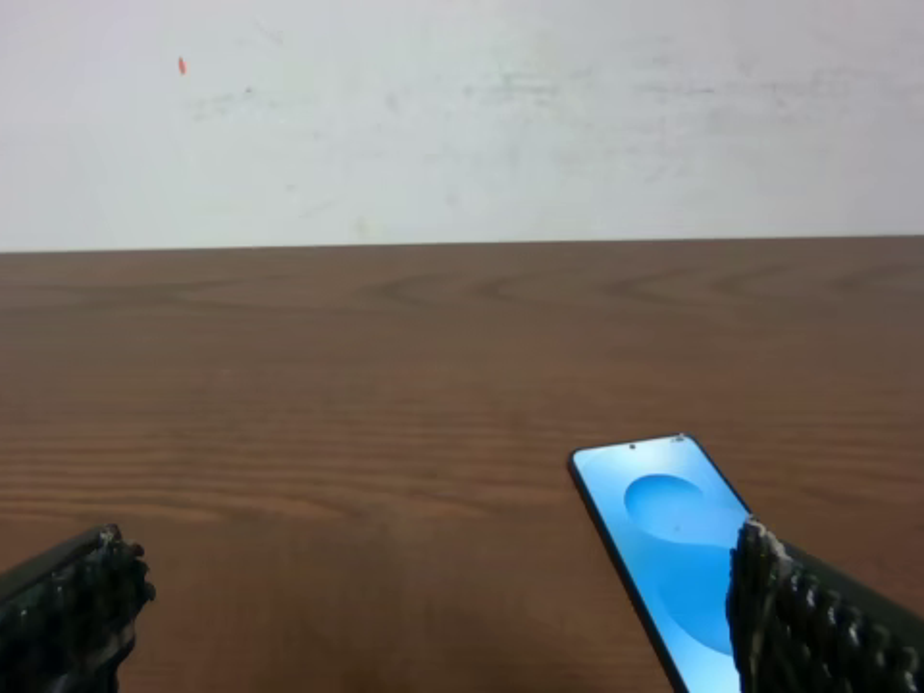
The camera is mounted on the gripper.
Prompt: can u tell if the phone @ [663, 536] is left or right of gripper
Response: Right

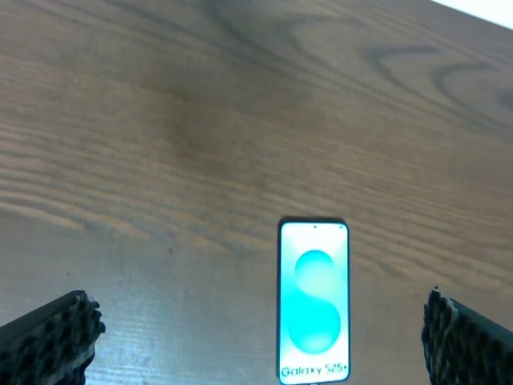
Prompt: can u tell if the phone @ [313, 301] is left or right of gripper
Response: Right

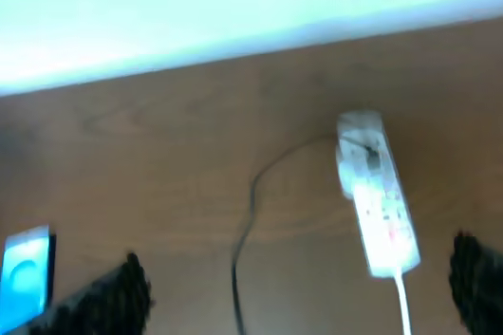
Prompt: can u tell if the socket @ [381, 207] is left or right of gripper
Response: Right

